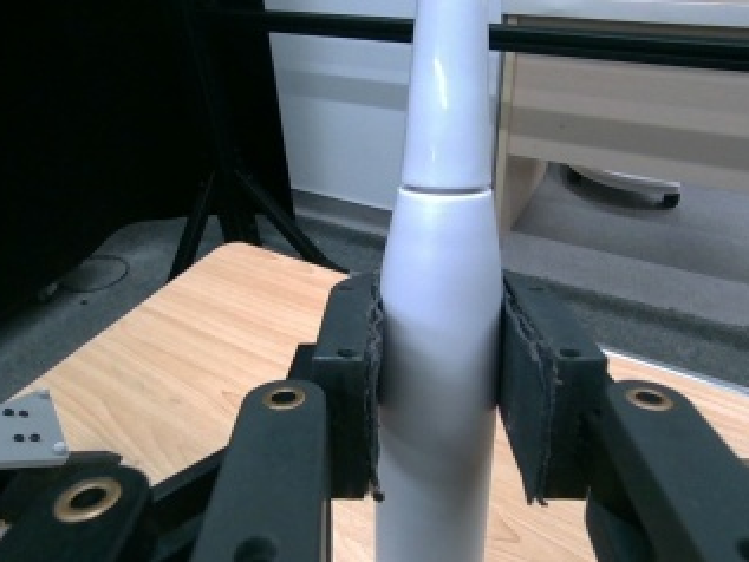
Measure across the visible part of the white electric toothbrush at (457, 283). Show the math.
Real span ≈ 2.2 cm
Opposite edges: (381, 282), (501, 284)
Apparent span = √((501 − 381)² + (284 − 282)²) = 120 px
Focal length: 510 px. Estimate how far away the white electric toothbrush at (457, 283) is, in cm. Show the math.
Depth = focal length × real span / apparent span = 510 × 2.2 / 120 = 9.3 cm
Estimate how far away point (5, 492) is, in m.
0.25
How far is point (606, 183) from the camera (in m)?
1.68
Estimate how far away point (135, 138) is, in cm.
148.1
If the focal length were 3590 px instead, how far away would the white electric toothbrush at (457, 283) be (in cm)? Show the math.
Depth = focal length × real span / apparent span = 3590 × 2.2 / 120 = 65.8 cm
